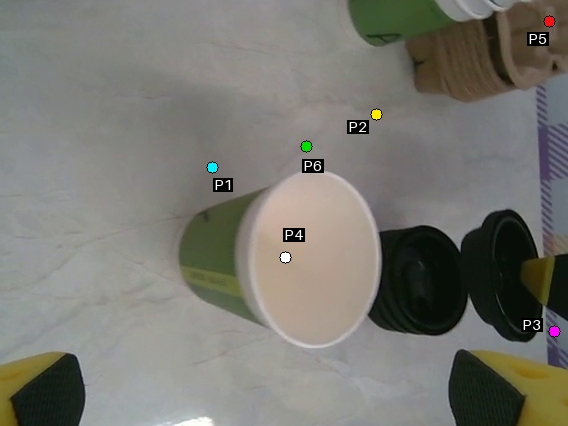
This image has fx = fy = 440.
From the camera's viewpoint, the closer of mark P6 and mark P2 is mark P6.
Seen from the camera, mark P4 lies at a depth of 30.9 cm.
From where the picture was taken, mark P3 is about 69.8 cm away.
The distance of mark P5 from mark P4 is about 36.1 cm.
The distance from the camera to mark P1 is 30.8 cm.
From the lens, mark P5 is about 43.5 cm away.
